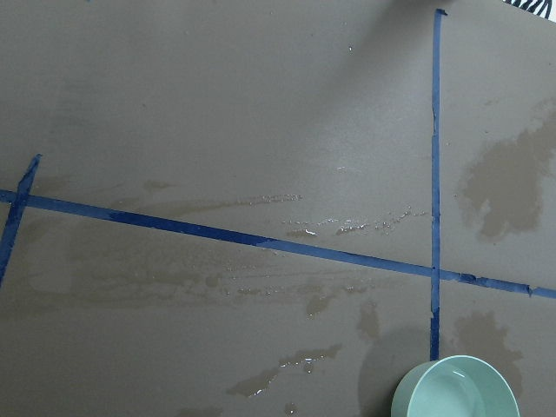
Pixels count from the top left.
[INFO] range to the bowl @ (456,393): 15.6 in.
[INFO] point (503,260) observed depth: 18.0 in.
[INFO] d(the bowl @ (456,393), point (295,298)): 7.4 in.
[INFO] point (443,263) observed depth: 17.1 in.
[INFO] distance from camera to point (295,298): 14.9 in.
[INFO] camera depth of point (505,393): 14.7 in.
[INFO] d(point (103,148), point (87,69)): 3.0 in.
